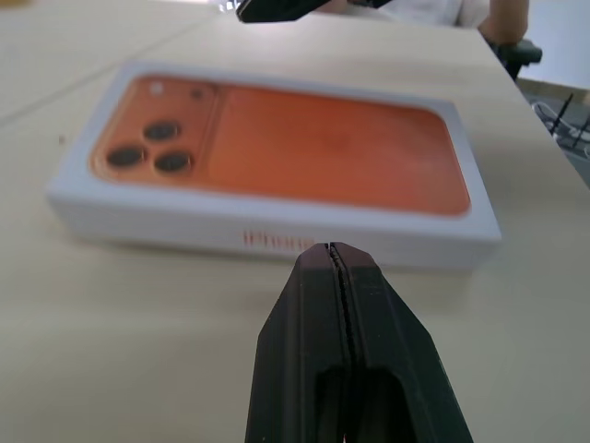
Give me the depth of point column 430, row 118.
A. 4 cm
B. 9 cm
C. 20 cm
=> C
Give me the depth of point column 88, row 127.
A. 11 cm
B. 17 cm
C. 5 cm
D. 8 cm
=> B
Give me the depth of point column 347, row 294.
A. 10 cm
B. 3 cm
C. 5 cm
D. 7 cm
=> D
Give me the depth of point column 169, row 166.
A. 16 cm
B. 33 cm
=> A
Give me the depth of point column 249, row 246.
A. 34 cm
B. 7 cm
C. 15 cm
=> C
